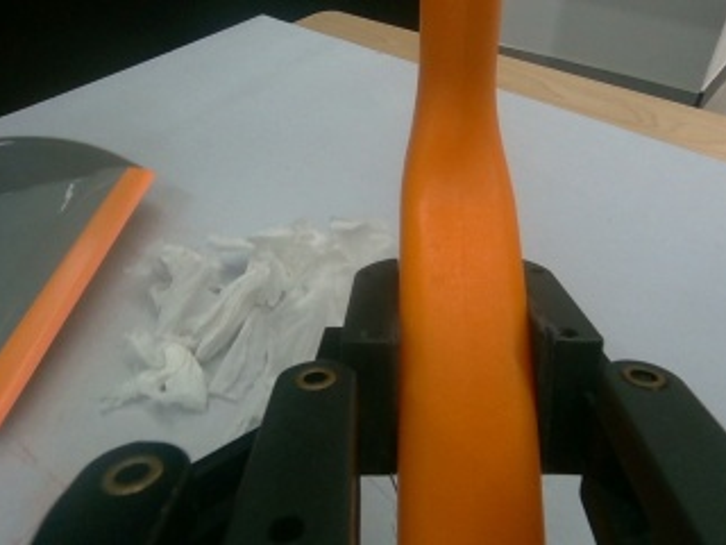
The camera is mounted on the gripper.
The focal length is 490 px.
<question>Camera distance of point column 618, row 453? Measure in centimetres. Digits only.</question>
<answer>6</answer>
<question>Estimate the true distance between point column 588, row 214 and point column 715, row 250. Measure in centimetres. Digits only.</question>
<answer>7</answer>
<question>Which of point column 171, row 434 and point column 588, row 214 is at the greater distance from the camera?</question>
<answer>point column 588, row 214</answer>
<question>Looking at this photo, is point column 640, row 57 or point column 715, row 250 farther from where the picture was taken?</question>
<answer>point column 640, row 57</answer>
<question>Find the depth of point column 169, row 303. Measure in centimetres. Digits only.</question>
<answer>25</answer>
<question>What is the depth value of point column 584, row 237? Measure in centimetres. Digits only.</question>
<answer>28</answer>
